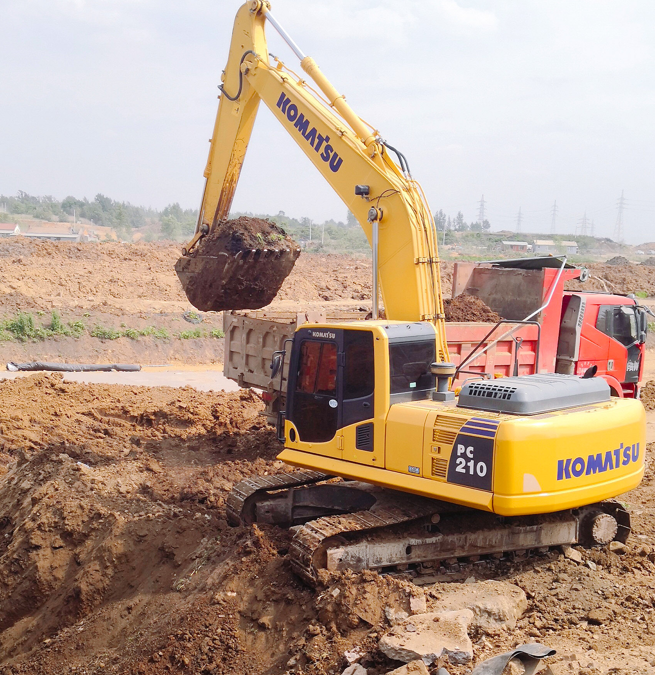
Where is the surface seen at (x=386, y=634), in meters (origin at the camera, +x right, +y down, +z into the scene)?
(0.38, 1.92, 5.25)

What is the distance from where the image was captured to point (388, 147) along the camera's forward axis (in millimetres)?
7891

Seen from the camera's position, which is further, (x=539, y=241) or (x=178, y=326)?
(x=539, y=241)

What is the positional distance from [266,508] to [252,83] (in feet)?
16.6

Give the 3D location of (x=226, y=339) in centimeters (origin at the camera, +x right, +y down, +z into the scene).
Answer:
(-146, 2, 1147)

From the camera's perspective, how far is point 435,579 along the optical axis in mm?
6527

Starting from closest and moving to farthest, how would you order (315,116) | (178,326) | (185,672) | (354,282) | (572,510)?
1. (185,672)
2. (572,510)
3. (315,116)
4. (178,326)
5. (354,282)

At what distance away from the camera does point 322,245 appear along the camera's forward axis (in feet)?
183

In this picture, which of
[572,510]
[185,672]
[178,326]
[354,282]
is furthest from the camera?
[354,282]

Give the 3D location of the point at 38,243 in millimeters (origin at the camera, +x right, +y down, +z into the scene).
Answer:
(-11736, -3834, 31657)

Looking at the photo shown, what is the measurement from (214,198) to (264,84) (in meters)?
1.75

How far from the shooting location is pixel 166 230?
215ft

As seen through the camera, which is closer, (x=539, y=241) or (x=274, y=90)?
(x=274, y=90)

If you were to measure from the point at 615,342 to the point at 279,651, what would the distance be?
7741mm

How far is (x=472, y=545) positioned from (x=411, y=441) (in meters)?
1.10

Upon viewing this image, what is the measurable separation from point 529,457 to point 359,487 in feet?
6.03

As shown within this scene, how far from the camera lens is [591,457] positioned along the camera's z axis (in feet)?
21.0

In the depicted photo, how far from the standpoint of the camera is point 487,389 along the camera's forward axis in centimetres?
636

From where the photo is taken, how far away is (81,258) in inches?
1200

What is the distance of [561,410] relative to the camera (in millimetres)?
6472

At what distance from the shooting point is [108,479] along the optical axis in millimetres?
9178

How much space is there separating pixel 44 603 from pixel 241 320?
4.64 metres

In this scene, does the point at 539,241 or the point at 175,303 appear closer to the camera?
the point at 175,303
